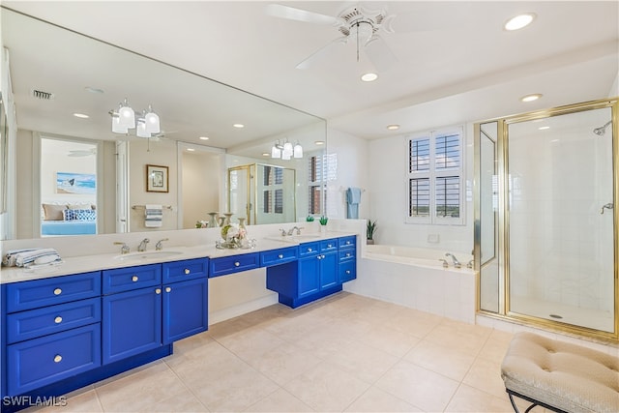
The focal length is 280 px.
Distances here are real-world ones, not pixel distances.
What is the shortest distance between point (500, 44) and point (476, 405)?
2.59 m

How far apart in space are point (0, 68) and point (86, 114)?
0.54m

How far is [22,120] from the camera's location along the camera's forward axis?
201 centimetres

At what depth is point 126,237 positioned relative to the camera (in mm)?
2396

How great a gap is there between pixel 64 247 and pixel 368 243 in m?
3.89

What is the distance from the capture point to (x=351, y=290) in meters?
3.99

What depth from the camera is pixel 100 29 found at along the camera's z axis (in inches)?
78.3

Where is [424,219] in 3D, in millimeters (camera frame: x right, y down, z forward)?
(1829, 201, 4430)

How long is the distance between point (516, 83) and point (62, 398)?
4.34 m

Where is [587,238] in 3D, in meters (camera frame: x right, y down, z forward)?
(3.09, 0.35, 3.09)

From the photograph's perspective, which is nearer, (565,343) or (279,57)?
(565,343)

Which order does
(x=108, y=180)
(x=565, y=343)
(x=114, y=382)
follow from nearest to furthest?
(x=565, y=343) → (x=114, y=382) → (x=108, y=180)

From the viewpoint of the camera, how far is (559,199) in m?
3.29

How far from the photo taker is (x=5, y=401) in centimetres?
164

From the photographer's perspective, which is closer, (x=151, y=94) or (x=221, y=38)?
(x=221, y=38)

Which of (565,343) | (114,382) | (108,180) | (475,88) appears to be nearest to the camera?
(565,343)

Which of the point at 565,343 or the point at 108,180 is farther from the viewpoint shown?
the point at 108,180

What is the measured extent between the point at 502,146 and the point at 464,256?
1541 millimetres

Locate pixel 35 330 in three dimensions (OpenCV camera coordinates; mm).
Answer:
(-1612, 728, 1632)

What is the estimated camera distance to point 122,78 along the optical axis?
7.64 feet

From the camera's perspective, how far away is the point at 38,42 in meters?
1.96

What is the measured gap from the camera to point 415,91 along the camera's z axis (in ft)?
10.1

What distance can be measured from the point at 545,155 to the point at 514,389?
122 inches
